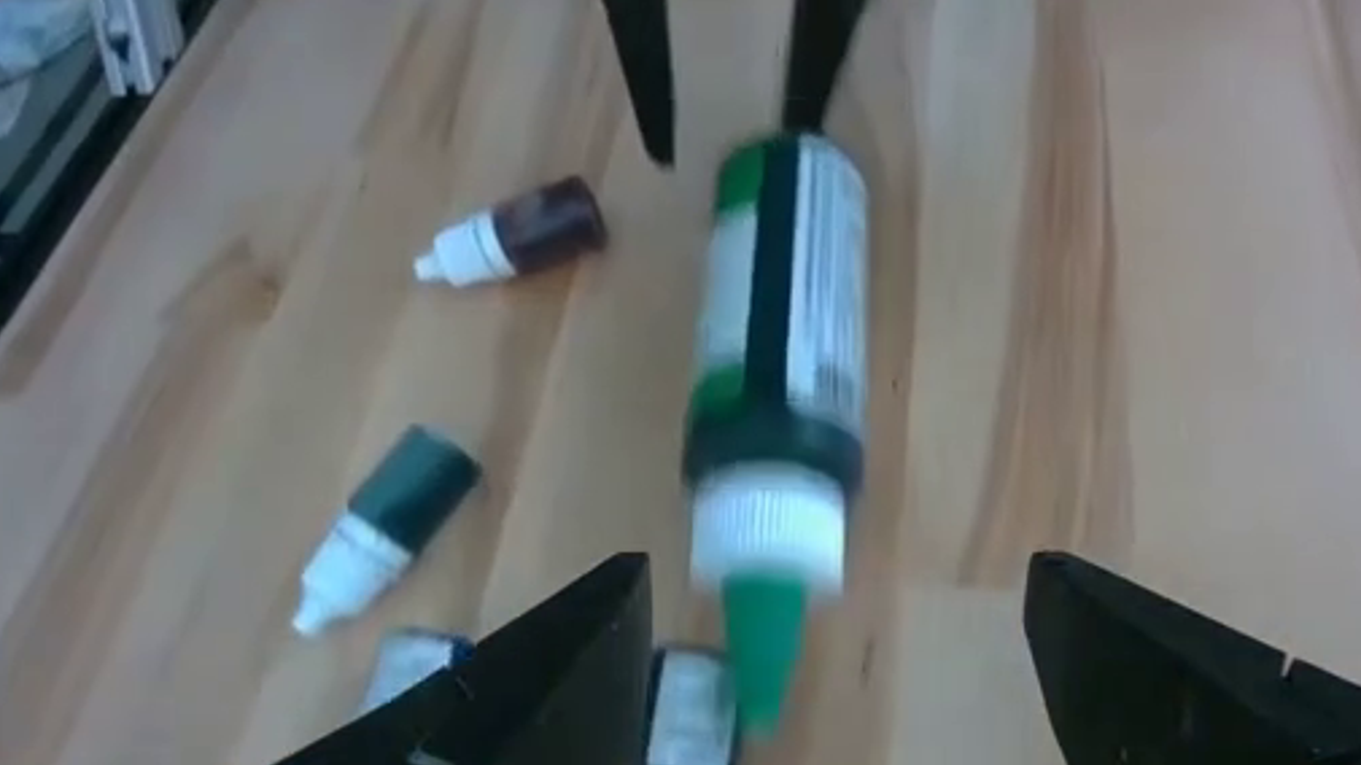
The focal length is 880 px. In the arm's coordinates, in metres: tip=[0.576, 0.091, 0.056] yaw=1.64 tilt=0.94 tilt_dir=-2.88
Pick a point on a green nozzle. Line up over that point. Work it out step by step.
Green nozzle: pixel (764, 599)
Where the gripper would land: (914, 718)
Gap right in the image ≈ -0.019 m
Gap up in the image ≈ 0.011 m
Image right, in the arm's axes = (cos(yaw), sin(yaw)) = (cos(1.64), sin(1.64)) = (-0.069, 0.998)
Image up, in the arm's axes = (-sin(yaw), cos(yaw)) = (-0.998, -0.069)
Move = gap right × image right + gap up × image up = -0.019 × (-0.069, 0.998) + 0.011 × (-0.998, -0.069) = (-0.010, -0.020) m
Target = tip + move = (0.576, 0.091) + (-0.010, -0.020) = (0.566, 0.071) m
Distance to move = √((-0.010)² + (-0.020)²) = 0.022 m
Lined up before moving (within 0.02 m)? 0.022 ≥ 0.02, so no
